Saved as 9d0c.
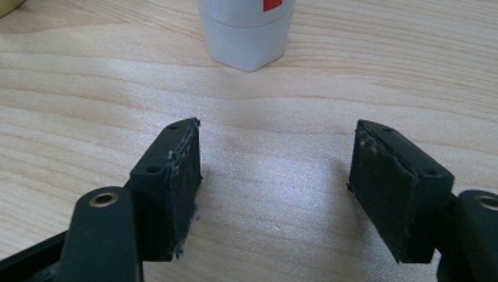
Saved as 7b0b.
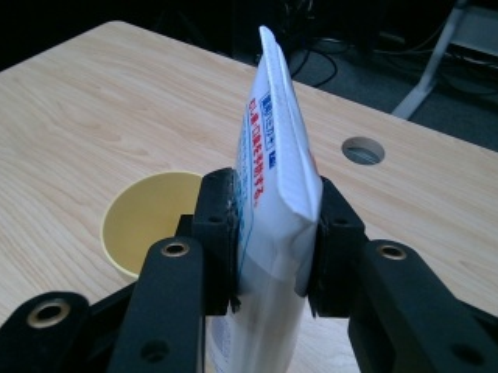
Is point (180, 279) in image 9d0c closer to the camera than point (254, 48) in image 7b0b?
yes

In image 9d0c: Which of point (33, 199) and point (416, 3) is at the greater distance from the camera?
point (416, 3)

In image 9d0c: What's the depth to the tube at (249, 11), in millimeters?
101 millimeters

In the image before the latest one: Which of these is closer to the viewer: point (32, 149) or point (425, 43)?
point (32, 149)

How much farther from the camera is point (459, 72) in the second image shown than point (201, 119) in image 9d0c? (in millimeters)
1563 millimeters

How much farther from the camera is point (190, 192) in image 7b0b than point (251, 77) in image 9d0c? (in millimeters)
122 millimeters

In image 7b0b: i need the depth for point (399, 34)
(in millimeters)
1803 millimeters

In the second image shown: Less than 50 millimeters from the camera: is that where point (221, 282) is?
no

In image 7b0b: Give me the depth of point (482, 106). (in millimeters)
1507 millimeters

